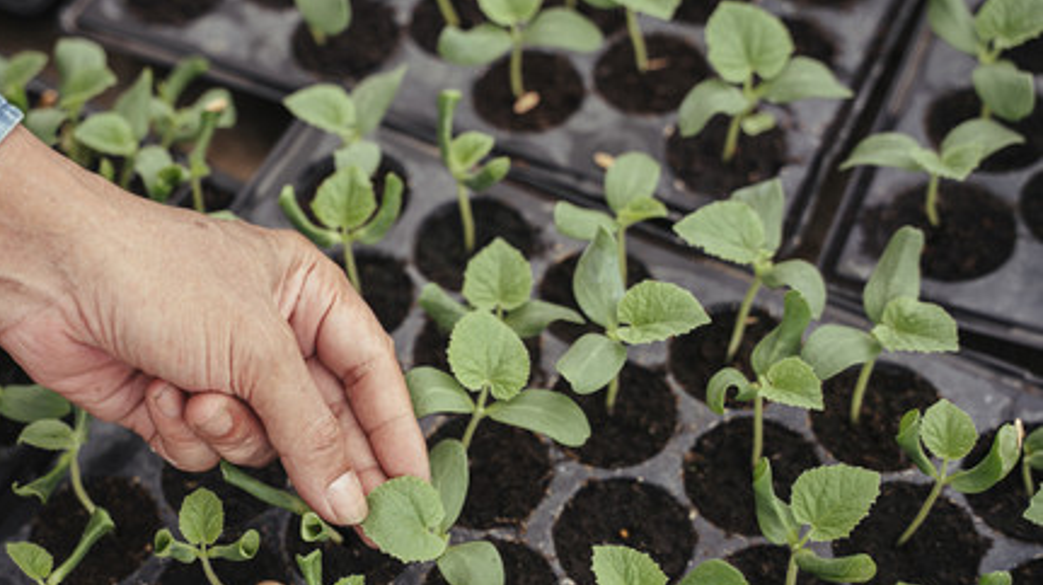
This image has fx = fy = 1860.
### closer to camera: the green plant shoot seen at (751, 76) or the green sprout seen at (886, 320)?
A: the green sprout
B: the green plant shoot
A

### To pick up the green plant shoot seen at (751, 76), how wide is it across?
A: 4.6 cm
B: 8.2 cm
A

